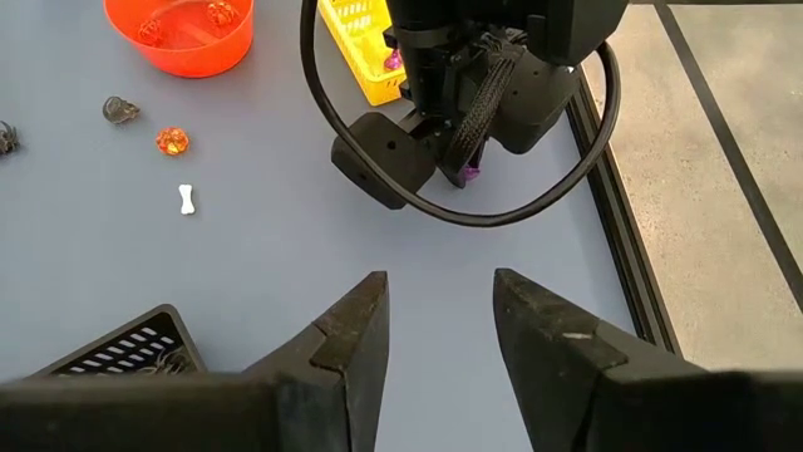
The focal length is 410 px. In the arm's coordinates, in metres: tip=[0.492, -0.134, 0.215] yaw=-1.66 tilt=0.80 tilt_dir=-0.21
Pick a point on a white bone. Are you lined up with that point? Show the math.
White bone: pixel (185, 188)
Spot straight below the gripper: (378, 370)
Gap right in the picture ≈ -0.160 m
Gap up in the picture ≈ 0.134 m
Picture right, in the arm's axes = (cos(yaw), sin(yaw)) = (cos(-1.66), sin(-1.66)) = (-0.089, -0.996)
Picture up, in the arm's axes = (-sin(yaw), cos(yaw)) = (0.996, -0.089)
Move = gap right × picture right + gap up × picture up = -0.160 × (-0.089, -0.996) + 0.134 × (0.996, -0.089) = (0.148, 0.147) m
Goal = tip + move = (0.492, -0.134) + (0.148, 0.147) = (0.640, 0.013) m
Distance to move = √(0.148² + 0.147²) = 0.209 m
Lined up (within 0.02 m)? 0.209 ≥ 0.02, so no
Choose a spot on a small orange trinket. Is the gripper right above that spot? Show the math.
Small orange trinket: pixel (171, 138)
Spot straight below the gripper: (378, 370)
Gap right in the picture ≈ -0.176 m
Gap up in the picture ≈ 0.176 m
Picture right, in the arm's axes = (cos(yaw), sin(yaw)) = (cos(-1.66), sin(-1.66)) = (-0.089, -0.996)
Picture up, in the arm's axes = (-sin(yaw), cos(yaw)) = (0.996, -0.089)
Move = gap right × picture right + gap up × picture up = -0.176 × (-0.089, -0.996) + 0.176 × (0.996, -0.089) = (0.191, 0.160) m
Goal = tip + move = (0.492, -0.134) + (0.191, 0.160) = (0.683, 0.026) m
Distance to move = √(0.191² + 0.160²) = 0.249 m
Lined up (within 0.02 m)? 0.249 ≥ 0.02, so no
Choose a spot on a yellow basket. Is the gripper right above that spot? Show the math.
Yellow basket: pixel (366, 25)
Spot straight below the gripper: (378, 370)
Gap right in the picture ≈ -0.020 m
Gap up in the picture ≈ 0.317 m
Picture right, in the arm's axes = (cos(yaw), sin(yaw)) = (cos(-1.66), sin(-1.66)) = (-0.089, -0.996)
Picture up, in the arm's axes = (-sin(yaw), cos(yaw)) = (0.996, -0.089)
Move = gap right × picture right + gap up × picture up = -0.020 × (-0.089, -0.996) + 0.317 × (0.996, -0.089) = (0.318, -0.008) m
Goal = tip + move = (0.492, -0.134) + (0.318, -0.008) = (0.810, -0.142) m
Distance to move = √(0.318² + (-0.008)²) = 0.318 m
Lined up (within 0.02 m)? 0.318 ≥ 0.02, so no
